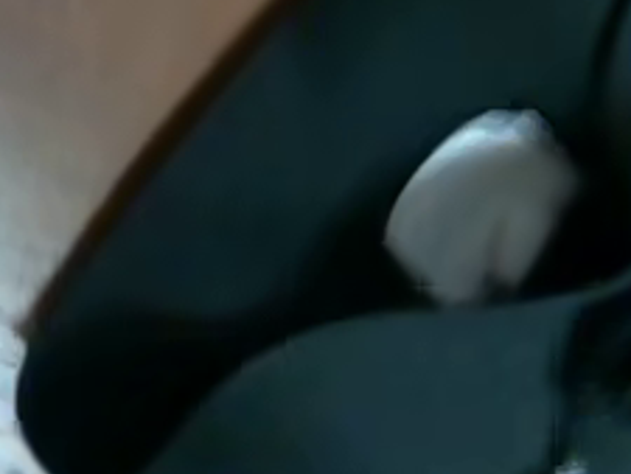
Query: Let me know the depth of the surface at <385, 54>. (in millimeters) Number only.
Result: 143
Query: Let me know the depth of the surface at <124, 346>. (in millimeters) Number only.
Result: 149
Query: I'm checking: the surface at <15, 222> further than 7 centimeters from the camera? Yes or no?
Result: Yes
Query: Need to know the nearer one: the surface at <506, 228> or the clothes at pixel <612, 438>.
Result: surface at <506, 228>
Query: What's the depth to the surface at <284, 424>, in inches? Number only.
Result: 6.6
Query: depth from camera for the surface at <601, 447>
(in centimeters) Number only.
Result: 19.5
